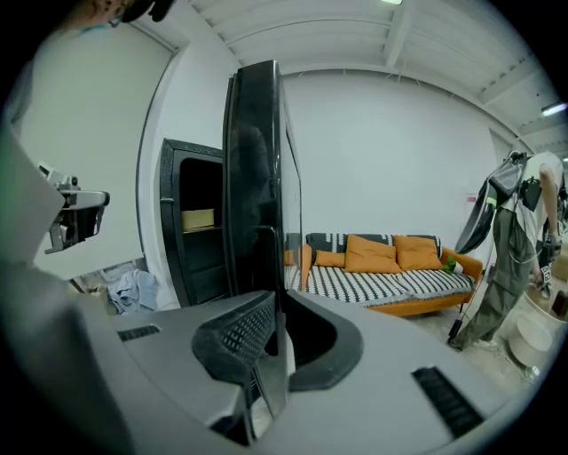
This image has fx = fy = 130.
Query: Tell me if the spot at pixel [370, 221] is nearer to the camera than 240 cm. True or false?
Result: True
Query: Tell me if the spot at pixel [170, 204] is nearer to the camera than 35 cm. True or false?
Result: True
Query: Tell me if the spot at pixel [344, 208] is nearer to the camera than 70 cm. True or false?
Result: False
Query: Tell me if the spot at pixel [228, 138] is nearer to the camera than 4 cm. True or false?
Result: False
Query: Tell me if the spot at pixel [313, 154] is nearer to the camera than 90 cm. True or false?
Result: False
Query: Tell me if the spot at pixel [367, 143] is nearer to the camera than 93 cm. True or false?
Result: False
